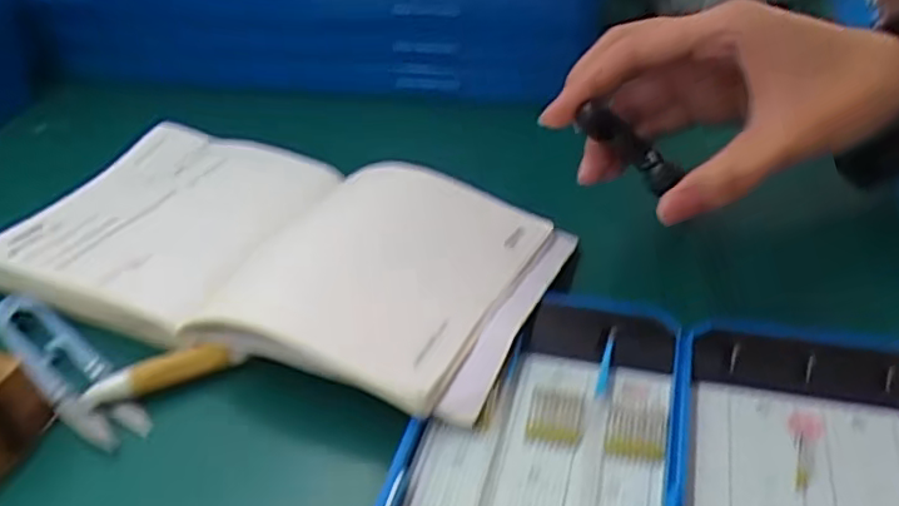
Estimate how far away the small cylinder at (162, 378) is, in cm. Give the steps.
Edge pixels: (81, 399), (232, 350)
Actual span ≈ 6.1 cm
Span in the image = √((232 - 81)² + (399 - 350)²) = 159 px
Focal length ≈ 720 px
Depth = focal length × actual span / span in the image = 720 × 6.1 / 159 = 27.6 cm
